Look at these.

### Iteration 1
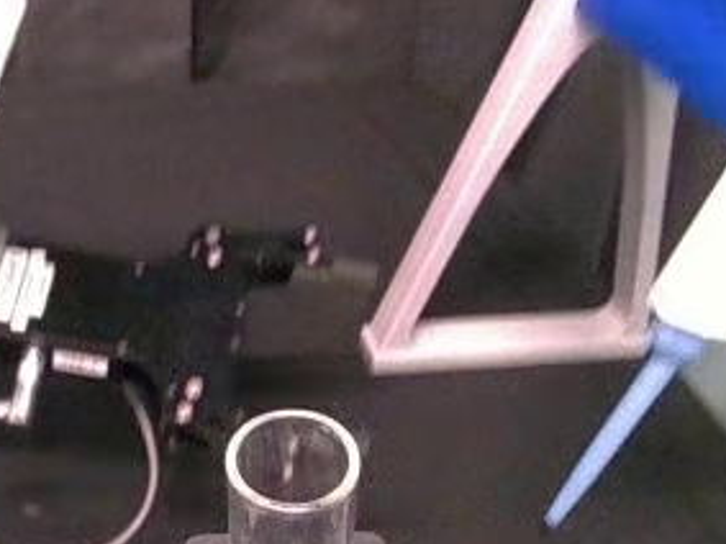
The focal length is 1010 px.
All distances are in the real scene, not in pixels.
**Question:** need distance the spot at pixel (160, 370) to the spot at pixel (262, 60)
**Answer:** about 49.1 cm

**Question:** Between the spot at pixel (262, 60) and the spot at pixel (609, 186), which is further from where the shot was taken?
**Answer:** the spot at pixel (609, 186)

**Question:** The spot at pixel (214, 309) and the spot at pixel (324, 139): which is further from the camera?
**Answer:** the spot at pixel (324, 139)


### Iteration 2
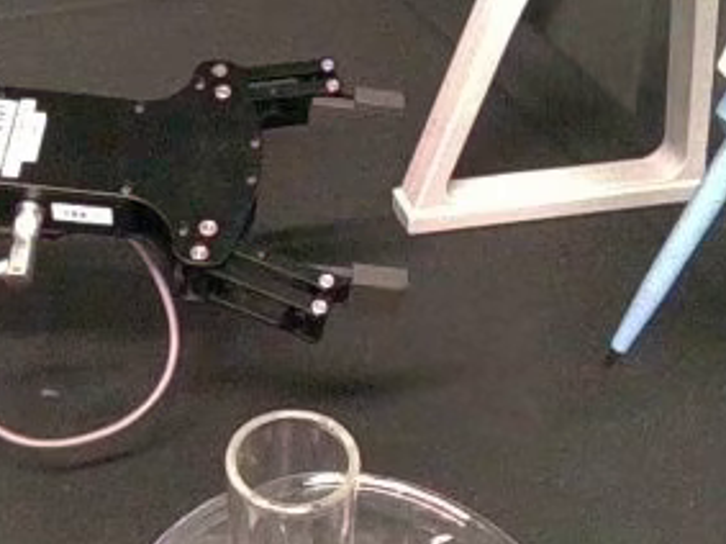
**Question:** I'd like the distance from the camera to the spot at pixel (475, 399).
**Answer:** about 42.8 cm

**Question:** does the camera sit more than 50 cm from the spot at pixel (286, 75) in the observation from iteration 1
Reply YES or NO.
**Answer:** YES

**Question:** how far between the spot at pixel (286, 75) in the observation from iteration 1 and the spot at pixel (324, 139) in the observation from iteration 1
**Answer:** about 10.9 cm


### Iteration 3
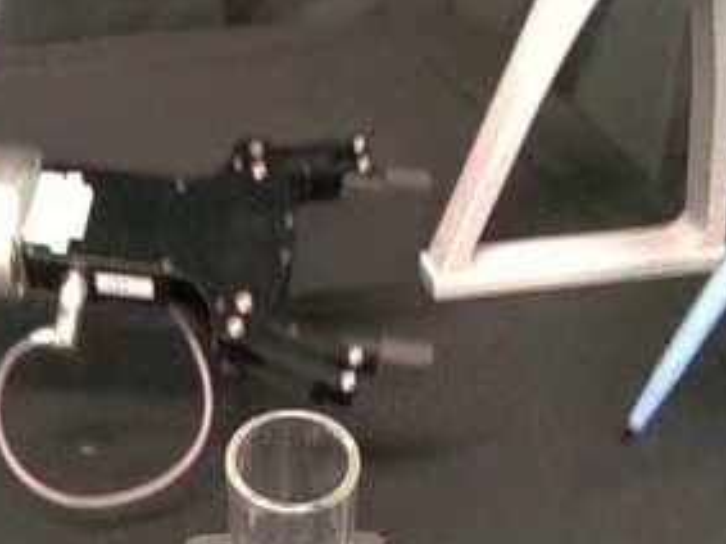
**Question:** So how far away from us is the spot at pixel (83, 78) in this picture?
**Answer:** about 69.3 cm

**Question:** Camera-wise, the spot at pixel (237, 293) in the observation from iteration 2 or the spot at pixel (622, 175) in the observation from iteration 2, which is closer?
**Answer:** the spot at pixel (237, 293) in the observation from iteration 2

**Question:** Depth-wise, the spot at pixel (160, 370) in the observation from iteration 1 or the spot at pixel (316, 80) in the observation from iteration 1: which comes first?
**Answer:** the spot at pixel (160, 370) in the observation from iteration 1

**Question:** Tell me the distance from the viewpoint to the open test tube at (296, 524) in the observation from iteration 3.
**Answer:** about 13.1 cm

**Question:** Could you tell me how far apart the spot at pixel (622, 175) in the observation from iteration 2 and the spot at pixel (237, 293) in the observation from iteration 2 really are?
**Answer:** about 27.9 cm

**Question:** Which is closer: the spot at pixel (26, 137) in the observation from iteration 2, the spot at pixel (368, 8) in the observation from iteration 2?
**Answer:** the spot at pixel (26, 137) in the observation from iteration 2

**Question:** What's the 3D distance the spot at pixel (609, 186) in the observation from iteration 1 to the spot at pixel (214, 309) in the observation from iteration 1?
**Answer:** about 63.1 cm

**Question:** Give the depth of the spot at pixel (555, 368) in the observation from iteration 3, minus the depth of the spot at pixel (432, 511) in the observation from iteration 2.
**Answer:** 30.3 cm

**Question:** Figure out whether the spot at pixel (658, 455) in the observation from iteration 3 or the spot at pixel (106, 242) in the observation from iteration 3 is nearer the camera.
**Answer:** the spot at pixel (106, 242) in the observation from iteration 3

